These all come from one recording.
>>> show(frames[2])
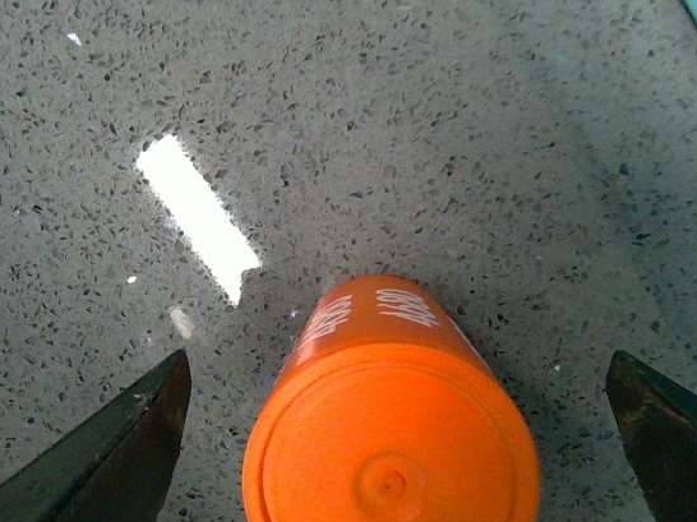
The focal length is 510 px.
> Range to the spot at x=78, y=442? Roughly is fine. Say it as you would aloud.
Seven centimetres.
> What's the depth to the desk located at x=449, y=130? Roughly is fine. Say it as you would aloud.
Fifteen centimetres.
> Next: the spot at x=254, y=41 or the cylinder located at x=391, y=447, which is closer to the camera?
The cylinder located at x=391, y=447.
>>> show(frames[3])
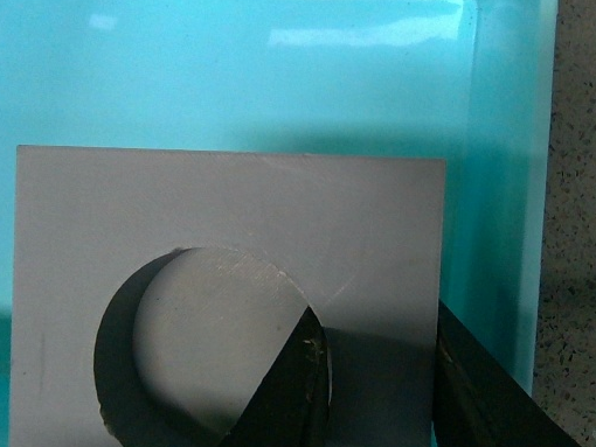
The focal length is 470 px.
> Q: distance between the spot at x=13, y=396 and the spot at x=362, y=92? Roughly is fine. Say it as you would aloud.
Eighteen centimetres.
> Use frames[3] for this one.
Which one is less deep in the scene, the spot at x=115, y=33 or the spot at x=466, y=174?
The spot at x=466, y=174.
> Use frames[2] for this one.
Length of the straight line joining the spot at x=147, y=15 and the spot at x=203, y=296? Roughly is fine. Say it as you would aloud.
Eight centimetres.
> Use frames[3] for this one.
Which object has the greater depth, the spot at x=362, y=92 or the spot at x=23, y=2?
The spot at x=23, y=2.
